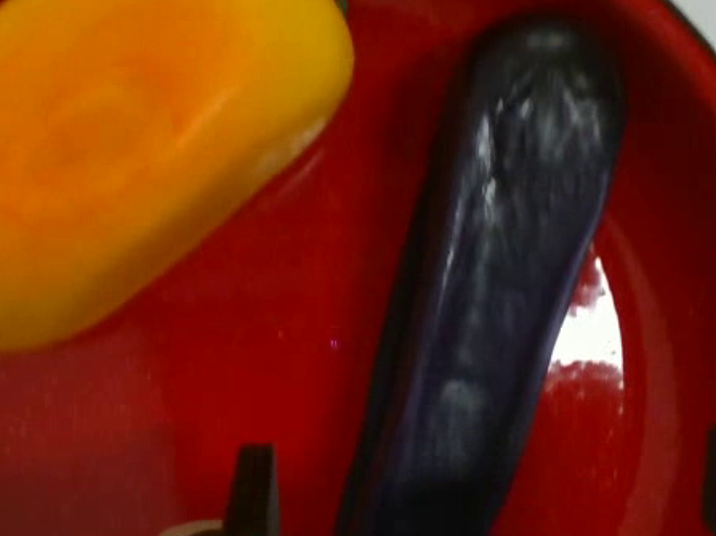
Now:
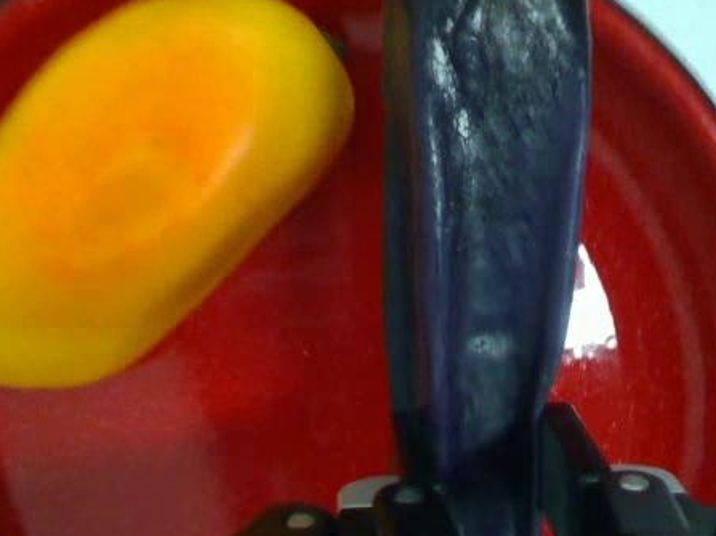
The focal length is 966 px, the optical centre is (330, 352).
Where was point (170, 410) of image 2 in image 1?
[125, 392]
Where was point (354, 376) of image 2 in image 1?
[330, 370]
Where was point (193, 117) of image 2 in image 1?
[173, 57]
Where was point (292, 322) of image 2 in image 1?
[266, 305]
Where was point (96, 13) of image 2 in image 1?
out of view
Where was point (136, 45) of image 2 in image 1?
out of view
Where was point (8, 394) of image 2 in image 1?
out of view
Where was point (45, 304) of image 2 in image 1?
out of view
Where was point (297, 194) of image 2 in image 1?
[283, 158]
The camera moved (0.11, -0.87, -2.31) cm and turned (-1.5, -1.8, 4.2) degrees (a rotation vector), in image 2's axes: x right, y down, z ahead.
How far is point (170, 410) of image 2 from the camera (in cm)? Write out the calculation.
Match in image 1: (125, 392)
Lens distortion: small
Without the rotation = (125, 392) rotated by (1.5, 1.8, -4.2) degrees = (159, 380)
Shift in y = 380 − 410 = -30 px
Pixels from centre = 380 − 352 = 28 px
Depth = (focal length × move down − pixels from centre × move ahead) ÷ shift = (966 × (-0.87) − 28 × (-2.31)) ÷ (-30) = (-840.42 − (-64.68)) ÷ (-30) = -775.74 ÷ (-30) = 25.9 cm
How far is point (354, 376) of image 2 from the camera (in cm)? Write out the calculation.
Match in image 1: (330, 370)
Lens distortion: small
Without the rotation = (330, 370) rotated by (1.5, 1.8, -4.2) degrees = (361, 344)
Shift in y = 344 − 376 = -32 px
Pixels from centre = 344 − 352 = -8 px
Depth = (focal length × move down − pixels from centre × move ahead) ÷ shift = (966 × (-0.87) − (-8) × (-2.31)) ÷ (-32) = (-840.42 − 18.48) ÷ (-32) = -858.9 ÷ (-32) = 26.8 cm
